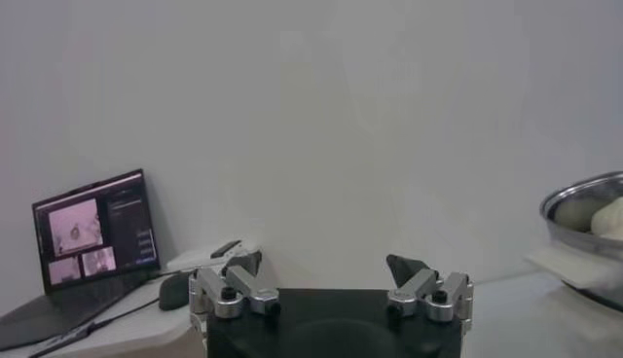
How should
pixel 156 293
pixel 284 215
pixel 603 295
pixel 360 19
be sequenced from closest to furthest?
pixel 603 295 → pixel 156 293 → pixel 360 19 → pixel 284 215

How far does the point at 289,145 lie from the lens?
28.74 inches

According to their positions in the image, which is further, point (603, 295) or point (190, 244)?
point (190, 244)

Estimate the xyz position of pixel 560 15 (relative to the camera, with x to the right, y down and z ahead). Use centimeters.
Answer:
(46.7, -31.2, 59.9)

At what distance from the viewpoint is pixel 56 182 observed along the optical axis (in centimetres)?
86.2

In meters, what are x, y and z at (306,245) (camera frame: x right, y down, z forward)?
(-0.016, 0.152, 0.748)

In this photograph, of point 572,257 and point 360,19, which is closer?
point 572,257

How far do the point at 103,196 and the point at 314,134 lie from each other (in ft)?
1.872

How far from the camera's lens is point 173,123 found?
2.558 feet

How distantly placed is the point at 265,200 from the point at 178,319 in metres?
0.338

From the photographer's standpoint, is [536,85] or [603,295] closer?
[603,295]

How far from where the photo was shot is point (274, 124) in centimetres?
73.1

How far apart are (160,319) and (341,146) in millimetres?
469

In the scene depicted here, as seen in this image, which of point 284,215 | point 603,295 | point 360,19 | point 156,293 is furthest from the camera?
point 284,215

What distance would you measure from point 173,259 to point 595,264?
820 millimetres

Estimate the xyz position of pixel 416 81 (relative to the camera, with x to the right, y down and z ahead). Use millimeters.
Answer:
(214, -206, 664)

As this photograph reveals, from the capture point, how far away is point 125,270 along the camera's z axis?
796mm

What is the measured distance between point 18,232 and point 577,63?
1425mm

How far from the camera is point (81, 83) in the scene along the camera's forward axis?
816 mm

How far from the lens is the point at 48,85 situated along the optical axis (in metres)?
0.835

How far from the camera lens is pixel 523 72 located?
2.046ft

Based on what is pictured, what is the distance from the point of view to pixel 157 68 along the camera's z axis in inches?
30.43

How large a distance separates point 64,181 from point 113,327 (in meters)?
0.548
